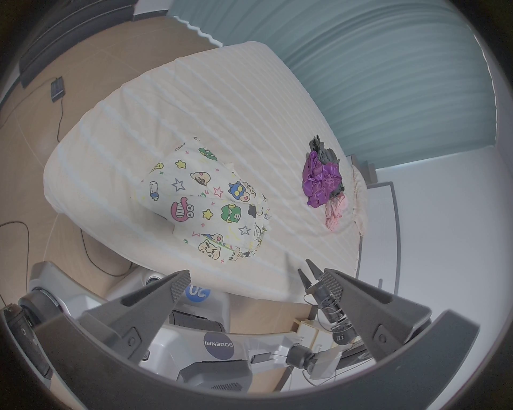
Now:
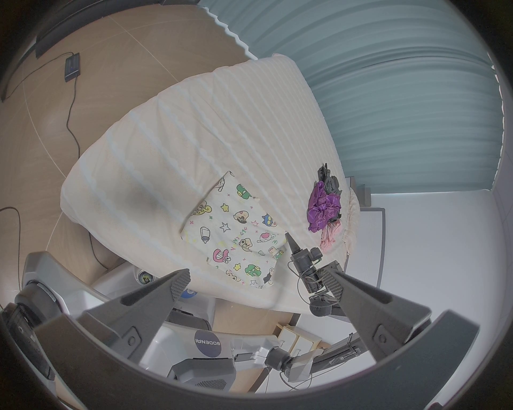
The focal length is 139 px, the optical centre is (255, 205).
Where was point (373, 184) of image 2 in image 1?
[376, 159]
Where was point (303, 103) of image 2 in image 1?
[281, 79]
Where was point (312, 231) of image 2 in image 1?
[312, 206]
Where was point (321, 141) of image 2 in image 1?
[308, 115]
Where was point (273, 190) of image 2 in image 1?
[253, 157]
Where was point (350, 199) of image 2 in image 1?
[354, 176]
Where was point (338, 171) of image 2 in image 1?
[335, 146]
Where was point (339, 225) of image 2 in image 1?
[344, 198]
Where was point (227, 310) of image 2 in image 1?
[234, 308]
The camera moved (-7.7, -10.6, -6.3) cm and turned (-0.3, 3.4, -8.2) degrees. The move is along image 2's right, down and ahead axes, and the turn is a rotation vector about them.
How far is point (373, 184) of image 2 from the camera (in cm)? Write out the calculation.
In image 1: (376, 159)
Lens distortion: too large to triangulate
Estimated depth: about 163.6 cm
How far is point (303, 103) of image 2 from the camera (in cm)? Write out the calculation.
In image 1: (281, 79)
Lens distortion: too large to triangulate
Estimated depth: about 76.0 cm
